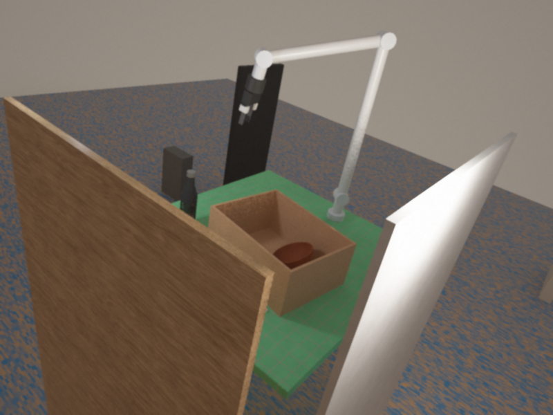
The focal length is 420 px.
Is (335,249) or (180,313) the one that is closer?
(180,313)

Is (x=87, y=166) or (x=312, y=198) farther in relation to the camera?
(x=312, y=198)

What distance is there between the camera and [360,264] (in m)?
1.567

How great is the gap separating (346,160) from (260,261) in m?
0.647

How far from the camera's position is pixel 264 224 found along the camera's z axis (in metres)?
1.643

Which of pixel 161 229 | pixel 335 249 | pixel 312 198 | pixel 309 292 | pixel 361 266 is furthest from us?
pixel 312 198

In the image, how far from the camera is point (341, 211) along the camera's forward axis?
1.806 metres

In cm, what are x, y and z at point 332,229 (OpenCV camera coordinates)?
(18.8, 7.4, 142.0)

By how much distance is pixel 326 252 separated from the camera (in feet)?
4.800

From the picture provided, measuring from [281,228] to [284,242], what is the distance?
55 mm

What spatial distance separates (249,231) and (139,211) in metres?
0.814

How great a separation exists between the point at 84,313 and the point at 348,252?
0.797 m

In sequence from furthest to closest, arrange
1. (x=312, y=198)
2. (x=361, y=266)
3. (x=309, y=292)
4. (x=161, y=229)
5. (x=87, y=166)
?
(x=312, y=198) > (x=361, y=266) > (x=309, y=292) > (x=87, y=166) > (x=161, y=229)

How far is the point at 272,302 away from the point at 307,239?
1.079 feet

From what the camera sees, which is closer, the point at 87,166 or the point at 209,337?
the point at 209,337

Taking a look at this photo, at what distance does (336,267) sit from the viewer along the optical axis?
1.347 metres

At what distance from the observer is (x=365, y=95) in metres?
1.566

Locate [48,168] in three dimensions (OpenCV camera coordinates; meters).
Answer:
(-0.555, -0.095, 1.020)

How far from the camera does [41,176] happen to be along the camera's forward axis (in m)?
1.060

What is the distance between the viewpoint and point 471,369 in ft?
7.958

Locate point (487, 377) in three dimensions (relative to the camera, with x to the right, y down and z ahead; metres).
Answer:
(1.203, 0.971, 2.392)

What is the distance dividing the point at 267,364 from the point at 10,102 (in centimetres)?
93.3

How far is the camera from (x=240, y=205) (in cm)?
149.4
